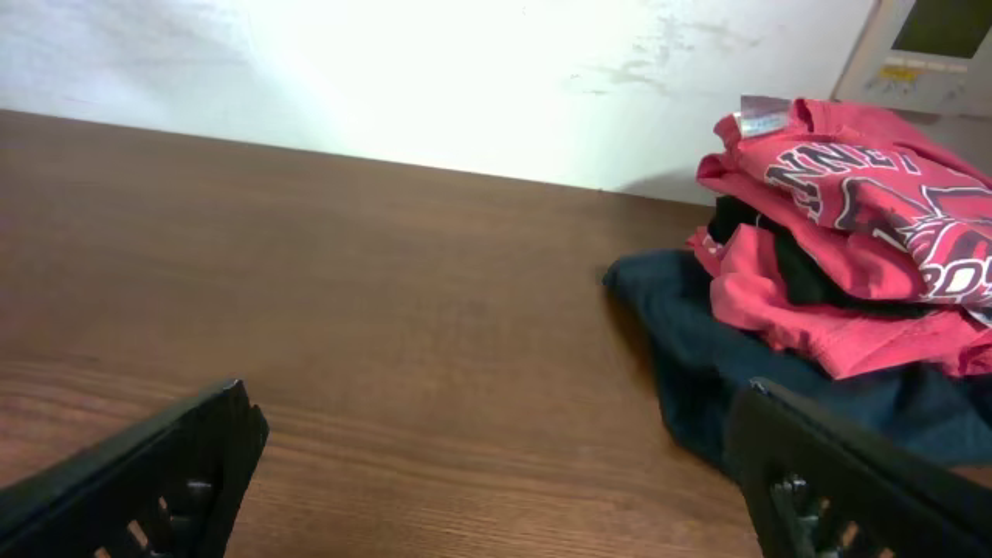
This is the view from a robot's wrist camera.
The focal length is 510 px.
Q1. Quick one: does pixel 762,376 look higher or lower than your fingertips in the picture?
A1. higher

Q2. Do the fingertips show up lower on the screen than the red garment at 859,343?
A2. yes

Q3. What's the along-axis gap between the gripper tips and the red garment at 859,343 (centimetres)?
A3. around 16.8 cm

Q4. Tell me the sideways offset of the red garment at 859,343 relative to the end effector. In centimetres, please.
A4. right by 20.4 cm

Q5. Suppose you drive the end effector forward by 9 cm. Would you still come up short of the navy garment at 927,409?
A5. yes

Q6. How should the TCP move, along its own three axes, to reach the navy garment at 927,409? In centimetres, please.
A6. right by 25.1 cm, down by 11.8 cm and forward by 16.0 cm

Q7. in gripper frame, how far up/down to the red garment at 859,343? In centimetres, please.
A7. down by 7.8 cm

